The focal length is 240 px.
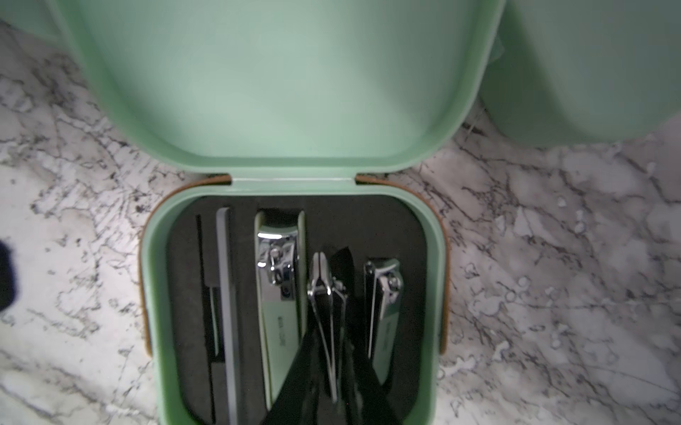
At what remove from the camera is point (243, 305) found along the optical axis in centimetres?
9.8

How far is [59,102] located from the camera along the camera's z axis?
97 millimetres

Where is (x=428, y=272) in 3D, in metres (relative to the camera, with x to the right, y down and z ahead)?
(0.040, 0.026, 0.100)

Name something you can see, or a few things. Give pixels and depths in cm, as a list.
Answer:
- open mint-green rounded-square plastic case [154,294]: 8.9 cm
- black foam insert [331,220]: 9.4 cm

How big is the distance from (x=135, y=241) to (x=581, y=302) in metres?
0.206

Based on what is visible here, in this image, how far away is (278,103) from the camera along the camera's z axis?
0.066 m

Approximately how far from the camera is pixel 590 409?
0.119 m

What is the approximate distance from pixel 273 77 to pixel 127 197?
8.8 cm

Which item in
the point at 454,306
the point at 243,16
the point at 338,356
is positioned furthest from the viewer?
the point at 454,306

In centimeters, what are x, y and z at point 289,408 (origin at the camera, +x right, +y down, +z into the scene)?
(-1.1, 4.6, 5.9)

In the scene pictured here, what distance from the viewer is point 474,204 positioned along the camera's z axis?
0.105 m

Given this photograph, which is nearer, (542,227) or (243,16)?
(243,16)

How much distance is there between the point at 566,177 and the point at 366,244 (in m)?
0.092

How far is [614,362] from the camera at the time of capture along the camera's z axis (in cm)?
11.6

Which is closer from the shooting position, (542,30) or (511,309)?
(542,30)

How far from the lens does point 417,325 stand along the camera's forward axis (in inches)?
4.08

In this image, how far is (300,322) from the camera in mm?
95
